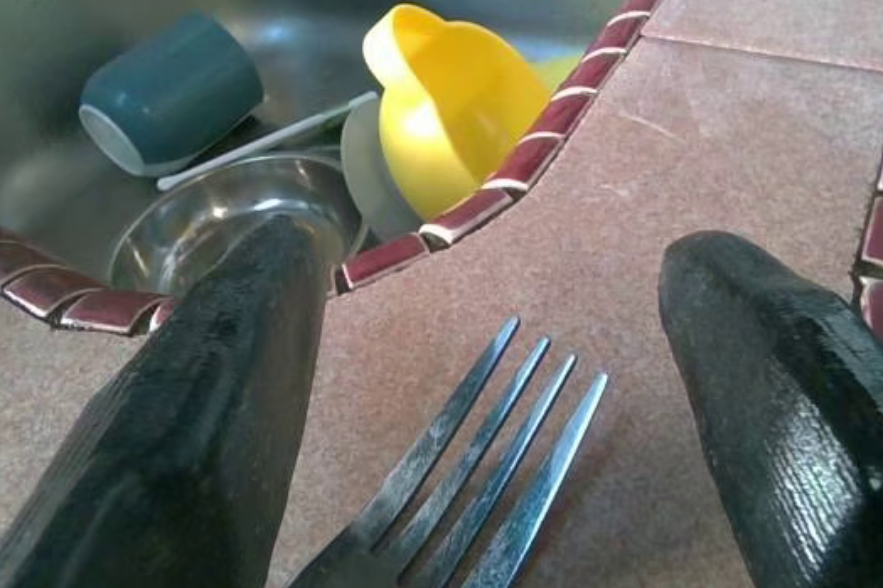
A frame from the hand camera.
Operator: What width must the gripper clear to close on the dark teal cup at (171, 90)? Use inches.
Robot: 3.1
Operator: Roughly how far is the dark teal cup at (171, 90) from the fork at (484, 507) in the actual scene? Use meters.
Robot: 0.382
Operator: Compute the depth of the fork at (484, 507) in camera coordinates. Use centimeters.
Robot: 9.7
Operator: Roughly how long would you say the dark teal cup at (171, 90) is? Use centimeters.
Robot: 10.9
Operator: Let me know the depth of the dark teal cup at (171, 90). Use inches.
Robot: 16.4
